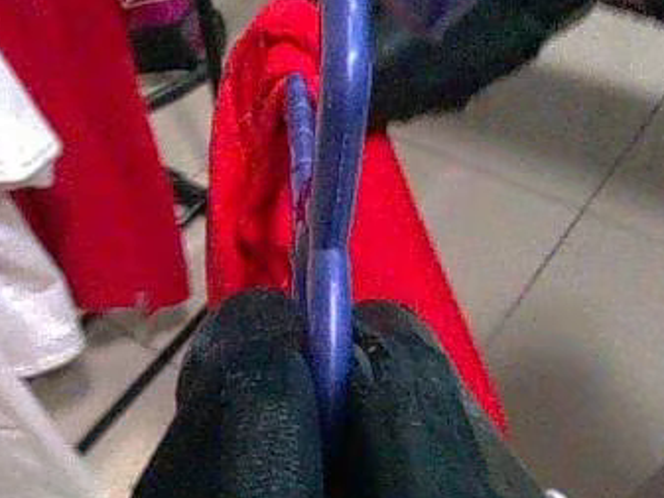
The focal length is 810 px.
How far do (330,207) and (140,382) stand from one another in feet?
3.229

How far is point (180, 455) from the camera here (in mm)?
67

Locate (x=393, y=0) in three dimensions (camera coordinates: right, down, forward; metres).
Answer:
(0.006, -0.024, 0.079)

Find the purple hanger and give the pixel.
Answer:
(333,170)

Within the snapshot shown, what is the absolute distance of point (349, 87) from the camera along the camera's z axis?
7.7 centimetres

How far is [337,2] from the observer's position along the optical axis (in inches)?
3.11

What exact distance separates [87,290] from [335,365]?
2.700 ft

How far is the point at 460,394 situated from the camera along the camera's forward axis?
7.3 centimetres

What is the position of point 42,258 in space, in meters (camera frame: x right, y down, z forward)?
(-0.262, 0.009, 0.699)

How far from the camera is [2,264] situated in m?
0.665

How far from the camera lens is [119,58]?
2.415 ft

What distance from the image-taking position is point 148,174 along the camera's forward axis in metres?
0.827

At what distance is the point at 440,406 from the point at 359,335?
0.014 metres

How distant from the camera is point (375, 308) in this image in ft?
0.283
